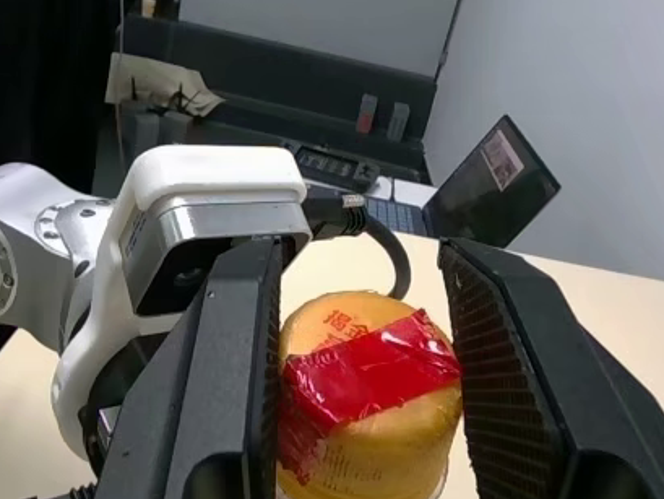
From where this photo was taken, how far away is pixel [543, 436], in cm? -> I'd estimate 6.7 centimeters.
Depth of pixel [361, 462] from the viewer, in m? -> Looks like 0.087 meters.
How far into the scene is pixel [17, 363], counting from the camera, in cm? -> 41.2 centimeters, roughly.
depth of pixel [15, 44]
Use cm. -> Close to 75.9 centimeters.
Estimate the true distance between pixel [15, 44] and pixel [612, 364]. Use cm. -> Somewhere around 85.5 centimeters.
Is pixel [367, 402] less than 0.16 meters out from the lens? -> Yes.
